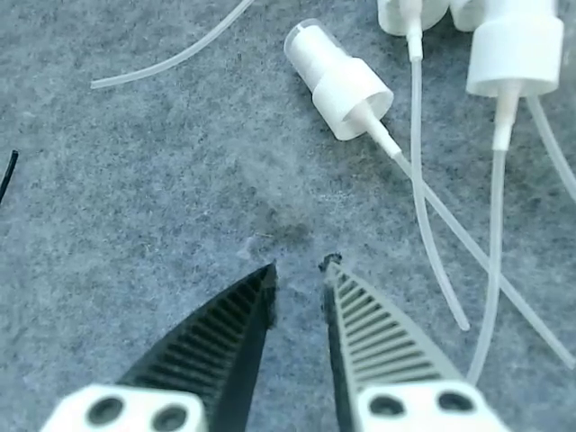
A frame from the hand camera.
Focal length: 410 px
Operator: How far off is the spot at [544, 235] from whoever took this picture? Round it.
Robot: About 5 in.
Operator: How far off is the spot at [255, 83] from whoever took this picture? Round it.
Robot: About 6 in.
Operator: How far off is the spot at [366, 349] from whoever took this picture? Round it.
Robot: About 4 in.
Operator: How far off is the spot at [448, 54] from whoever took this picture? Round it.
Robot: About 5 in.
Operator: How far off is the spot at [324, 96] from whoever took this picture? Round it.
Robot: About 5 in.
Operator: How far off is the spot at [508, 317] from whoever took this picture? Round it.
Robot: About 5 in.
